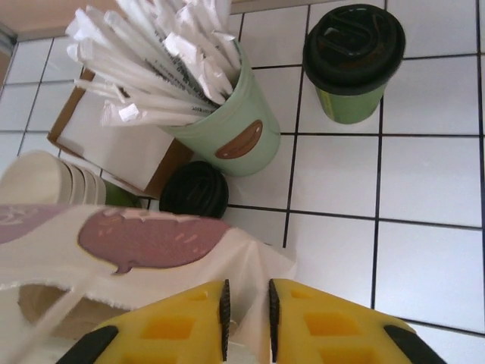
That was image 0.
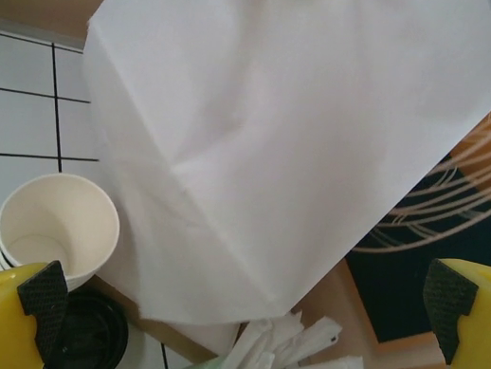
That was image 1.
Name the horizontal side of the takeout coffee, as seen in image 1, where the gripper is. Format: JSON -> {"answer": "right"}
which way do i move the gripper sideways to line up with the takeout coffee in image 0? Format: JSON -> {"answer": "right"}
